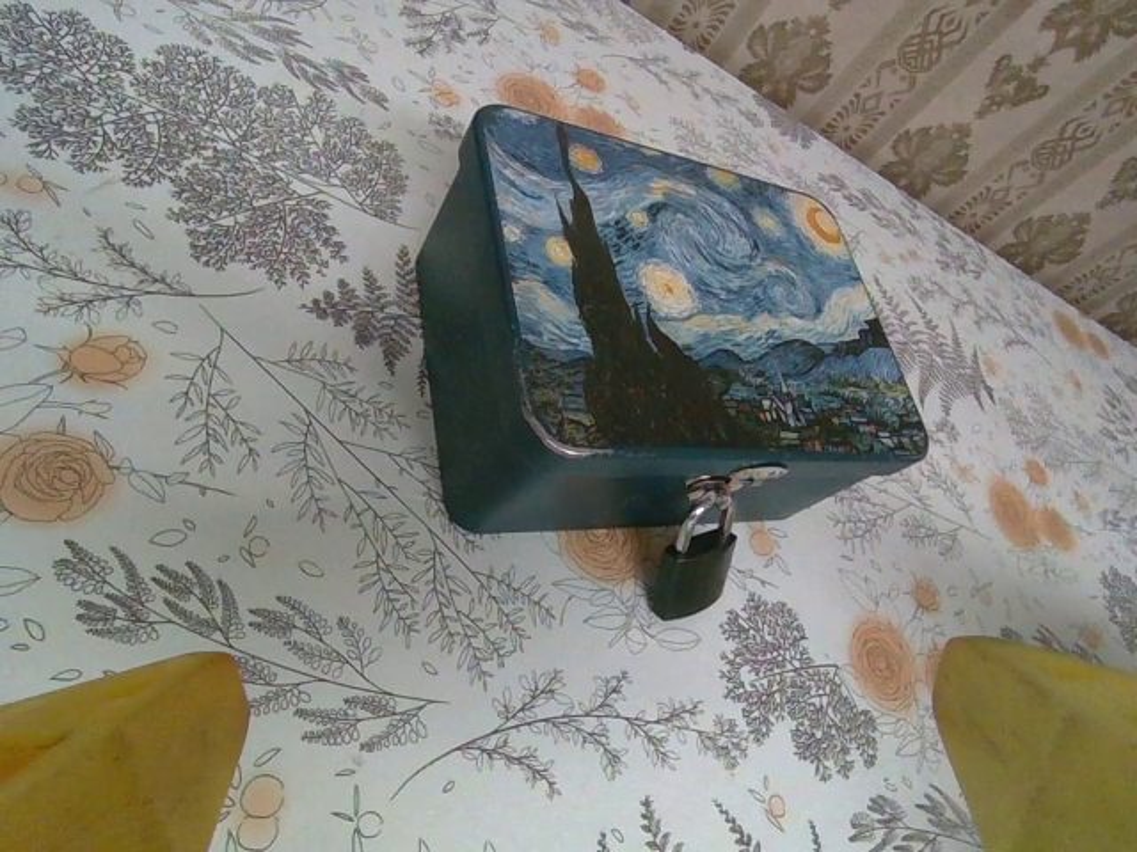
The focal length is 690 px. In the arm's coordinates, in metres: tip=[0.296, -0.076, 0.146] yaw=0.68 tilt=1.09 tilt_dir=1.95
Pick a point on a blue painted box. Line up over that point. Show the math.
Blue painted box: pixel (677, 320)
Spot straight below the gripper: (356, 771)
Offset right in the picture ~ 0.065 m
Offset up in the picture ~ 0.129 m
Picture right, in the arm's axes = (cos(yaw), sin(yaw)) = (cos(0.68), sin(0.68)) = (0.778, 0.629)
Picture up, in the arm's axes = (-sin(yaw), cos(yaw)) = (-0.629, 0.778)
Move = offset right * picture right + offset up * picture up = 0.065 * (0.778, 0.629) + 0.129 * (-0.629, 0.778) = (-0.031, 0.141) m
New position = tip + move = (0.296, -0.076) + (-0.031, 0.141) = (0.265, 0.065) m
Length of the move = sqrt((-0.031)**2 + 0.141**2) = 0.144 m
Lined up before the move (within 0.02 m)? 0.144 >= 0.02, so no
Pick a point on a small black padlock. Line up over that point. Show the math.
Small black padlock: pixel (688, 572)
Spot straight below the gripper: (356, 771)
Offset right in the picture ~ 0.100 m
Offset up in the picture ~ 0.066 m
Picture right, in the arm's axes = (cos(yaw), sin(yaw)) = (cos(0.68), sin(0.68)) = (0.778, 0.629)
Picture up, in the arm's axes = (-sin(yaw), cos(yaw)) = (-0.629, 0.778)
Move = offset right * picture right + offset up * picture up = 0.100 * (0.778, 0.629) + 0.066 * (-0.629, 0.778) = (0.036, 0.114) m
New position = tip + move = (0.296, -0.076) + (0.036, 0.114) = (0.332, 0.038) m
Length of the move = sqrt(0.036**2 + 0.114**2) = 0.120 m
Lined up before the move (within 0.02 m)? 0.120 >= 0.02, so no
